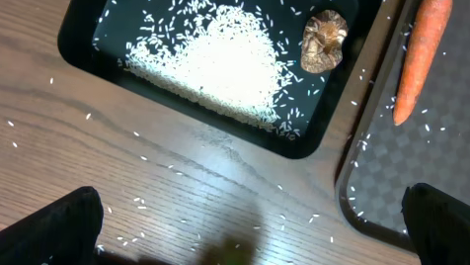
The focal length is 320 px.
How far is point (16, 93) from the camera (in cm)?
35.2
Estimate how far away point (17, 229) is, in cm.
6.6
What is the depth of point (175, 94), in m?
0.34
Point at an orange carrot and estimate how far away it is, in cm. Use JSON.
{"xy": [435, 7], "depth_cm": 30.0}
